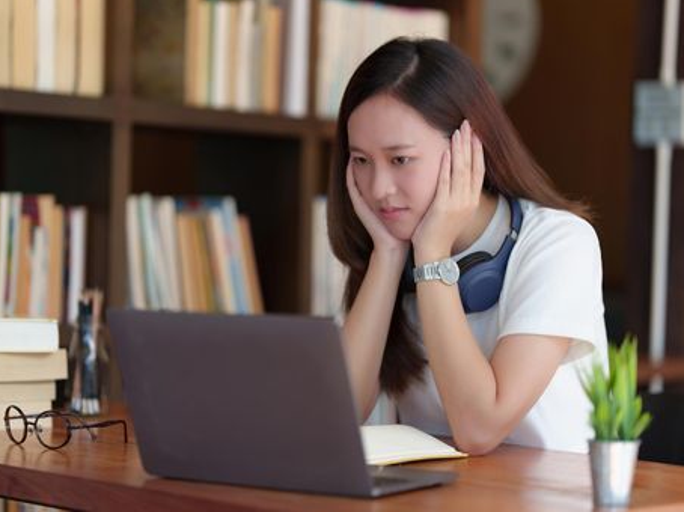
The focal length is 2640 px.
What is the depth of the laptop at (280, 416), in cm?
289.0
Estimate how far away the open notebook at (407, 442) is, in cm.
337.9
